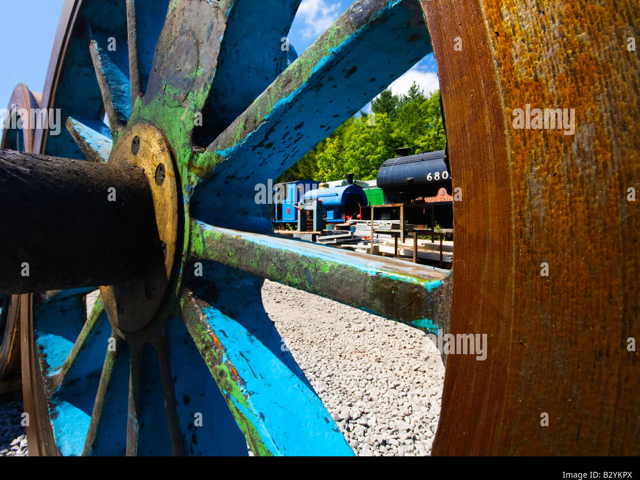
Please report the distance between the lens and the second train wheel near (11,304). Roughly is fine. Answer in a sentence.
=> The range from the camera to the second train wheel near (11,304) is 61 in.
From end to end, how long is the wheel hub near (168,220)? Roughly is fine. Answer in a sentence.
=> The span of the wheel hub near (168,220) along its longest direction is 13 in.
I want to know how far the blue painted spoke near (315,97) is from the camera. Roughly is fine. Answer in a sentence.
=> Along the camera's viewing axis, the blue painted spoke near (315,97) is 24 in out.
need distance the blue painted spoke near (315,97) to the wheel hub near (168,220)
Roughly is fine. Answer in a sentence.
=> Taking depth into account, the blue painted spoke near (315,97) and the wheel hub near (168,220) are 12 in apart.
